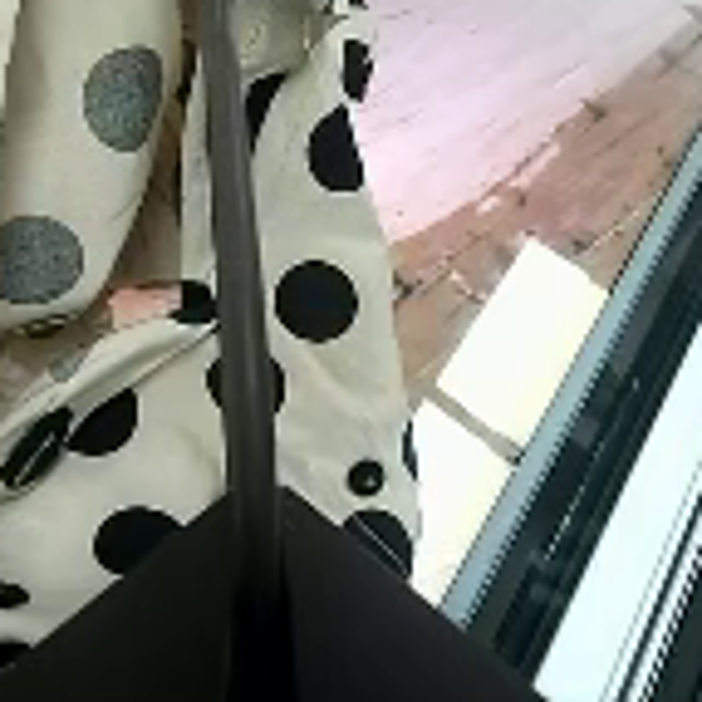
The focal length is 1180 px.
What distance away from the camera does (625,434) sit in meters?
0.502

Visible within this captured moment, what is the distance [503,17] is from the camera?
645mm

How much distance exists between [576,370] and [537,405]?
0.031m

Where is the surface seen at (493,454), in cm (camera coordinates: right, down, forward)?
(5.6, 4.1, 47.3)

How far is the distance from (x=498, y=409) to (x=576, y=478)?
0.041m

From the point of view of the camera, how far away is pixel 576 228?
56.7cm

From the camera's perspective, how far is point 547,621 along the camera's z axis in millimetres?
438

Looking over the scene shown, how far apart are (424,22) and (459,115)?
2.66 inches

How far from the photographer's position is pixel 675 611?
457 mm

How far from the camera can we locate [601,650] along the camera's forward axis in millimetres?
438

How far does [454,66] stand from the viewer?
608 millimetres

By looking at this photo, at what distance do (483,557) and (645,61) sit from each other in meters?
0.340

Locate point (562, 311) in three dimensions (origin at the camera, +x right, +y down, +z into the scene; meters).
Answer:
(0.093, -0.018, 0.532)

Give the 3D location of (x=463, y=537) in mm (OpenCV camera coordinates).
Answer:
(42, 70, 446)

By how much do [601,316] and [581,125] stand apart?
12.6 centimetres

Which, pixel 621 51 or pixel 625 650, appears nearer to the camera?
pixel 625 650

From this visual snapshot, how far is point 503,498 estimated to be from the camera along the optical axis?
0.463m

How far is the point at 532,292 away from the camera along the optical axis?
532 millimetres

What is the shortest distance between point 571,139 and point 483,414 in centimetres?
18.9
